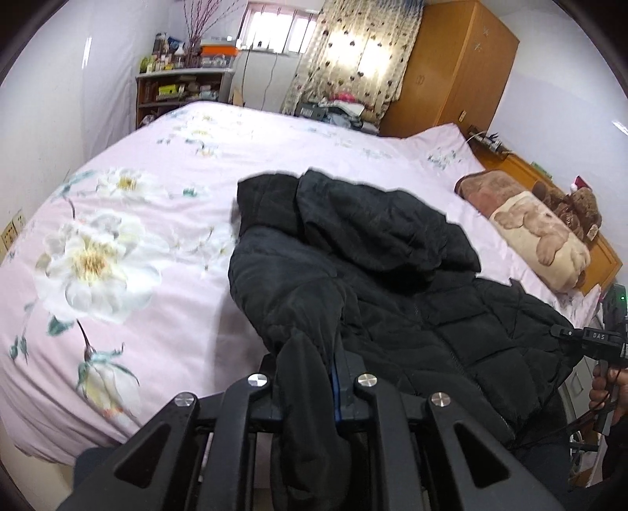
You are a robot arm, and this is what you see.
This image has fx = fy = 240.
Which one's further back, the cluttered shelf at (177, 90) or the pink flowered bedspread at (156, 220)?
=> cluttered shelf
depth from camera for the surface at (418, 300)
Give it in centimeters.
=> 29.1
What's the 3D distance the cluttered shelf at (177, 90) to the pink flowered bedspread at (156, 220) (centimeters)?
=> 171.3
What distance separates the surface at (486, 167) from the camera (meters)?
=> 1.250
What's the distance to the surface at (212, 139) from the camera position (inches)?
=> 24.1
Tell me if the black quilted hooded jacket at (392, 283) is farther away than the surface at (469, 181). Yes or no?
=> No
